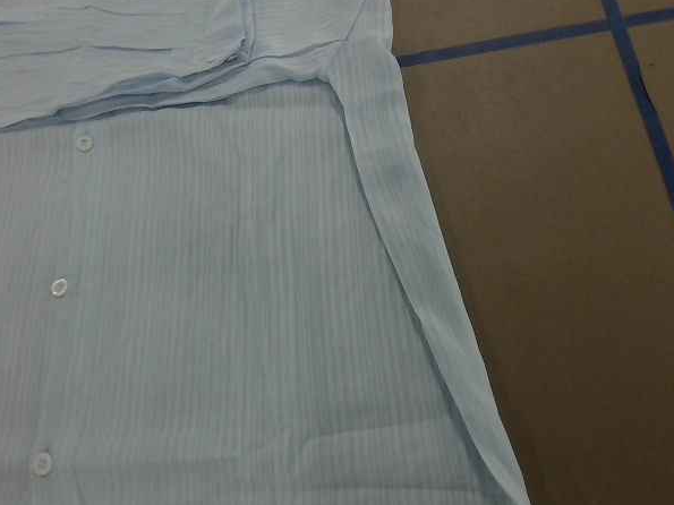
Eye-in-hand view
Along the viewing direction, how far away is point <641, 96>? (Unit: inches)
13.0 in
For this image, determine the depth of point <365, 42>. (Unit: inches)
14.6 in
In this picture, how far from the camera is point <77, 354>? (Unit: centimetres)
33.1 cm
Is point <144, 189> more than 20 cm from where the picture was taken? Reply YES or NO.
YES
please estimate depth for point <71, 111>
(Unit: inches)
15.7 in
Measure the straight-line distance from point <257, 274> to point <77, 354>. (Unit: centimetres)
12.4 cm
